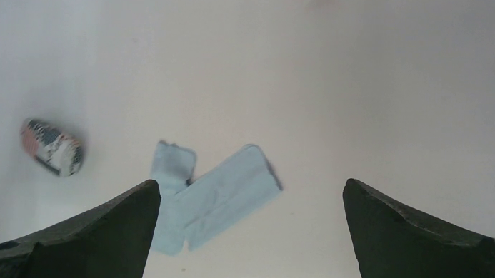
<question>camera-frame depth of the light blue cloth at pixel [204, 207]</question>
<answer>about 0.357 metres</answer>
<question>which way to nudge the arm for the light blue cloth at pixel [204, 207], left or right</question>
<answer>left</answer>
